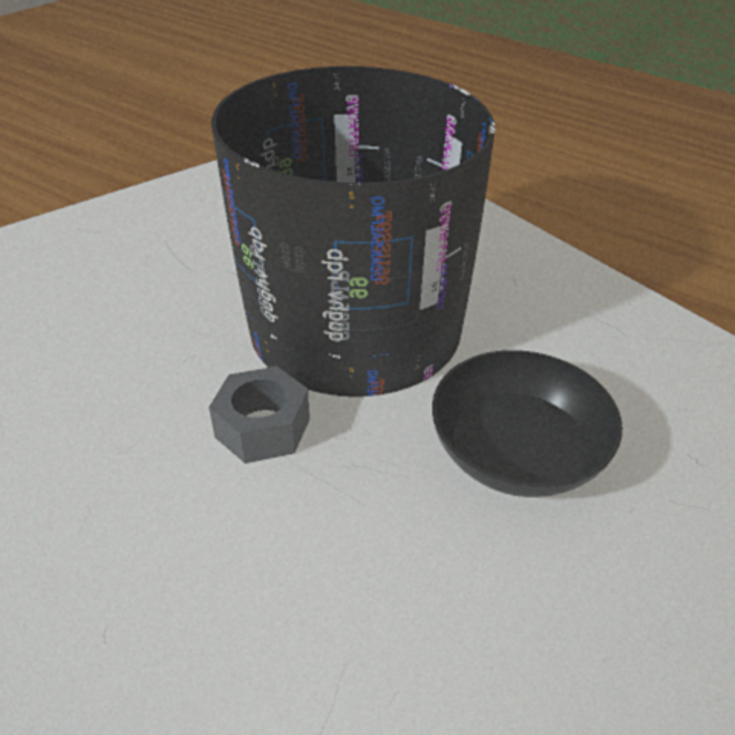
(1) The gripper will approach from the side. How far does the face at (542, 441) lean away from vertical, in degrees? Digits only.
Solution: 90
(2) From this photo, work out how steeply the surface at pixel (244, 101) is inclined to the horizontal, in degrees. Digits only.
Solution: 90
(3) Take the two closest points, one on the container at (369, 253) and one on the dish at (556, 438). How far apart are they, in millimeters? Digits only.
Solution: 15
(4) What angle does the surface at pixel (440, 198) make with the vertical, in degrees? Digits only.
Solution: 1
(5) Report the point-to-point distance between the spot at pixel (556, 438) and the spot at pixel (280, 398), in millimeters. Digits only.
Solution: 108
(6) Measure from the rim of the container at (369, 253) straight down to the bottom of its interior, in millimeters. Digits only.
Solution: 89
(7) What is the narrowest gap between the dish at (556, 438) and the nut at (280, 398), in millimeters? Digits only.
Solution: 48
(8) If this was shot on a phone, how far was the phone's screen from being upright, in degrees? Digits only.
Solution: 42
